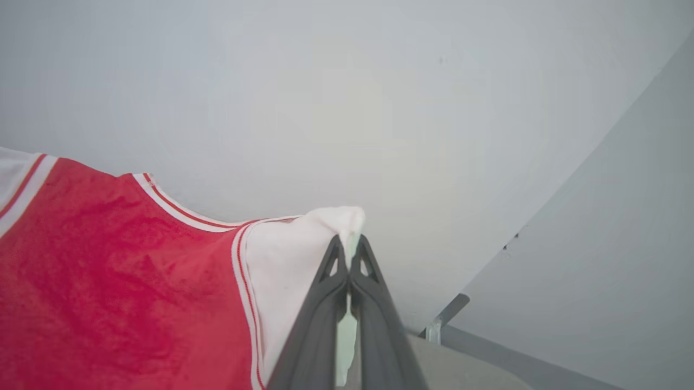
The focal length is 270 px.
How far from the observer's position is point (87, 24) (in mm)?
352
